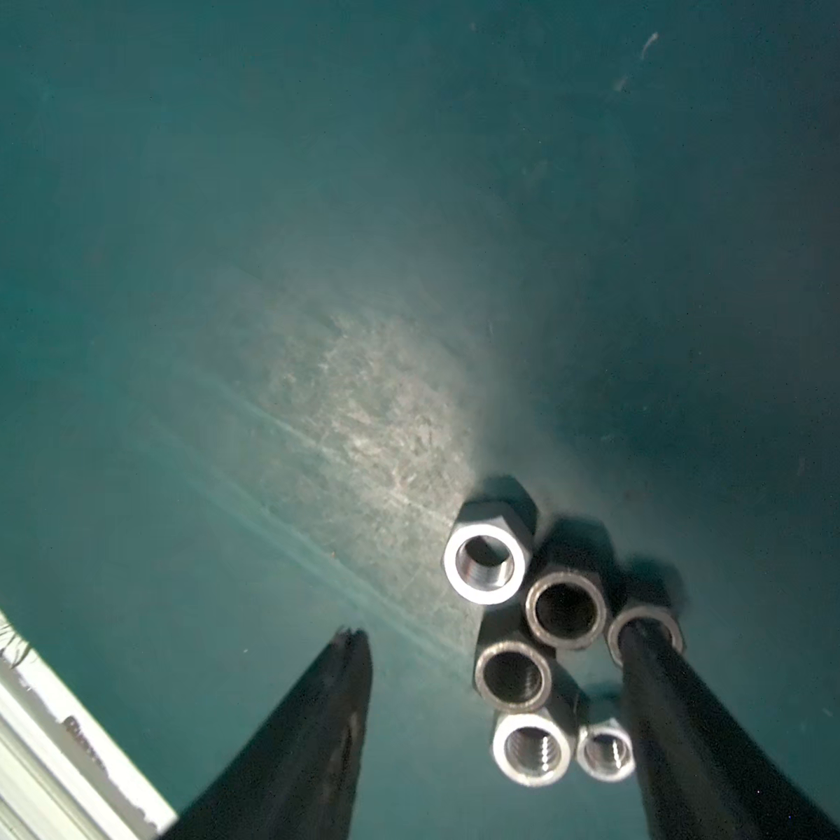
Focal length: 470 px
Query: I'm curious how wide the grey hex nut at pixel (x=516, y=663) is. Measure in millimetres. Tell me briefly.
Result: The grey hex nut at pixel (x=516, y=663): about 23 mm.
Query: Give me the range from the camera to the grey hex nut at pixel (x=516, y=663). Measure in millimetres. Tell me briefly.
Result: Close to 140 mm.
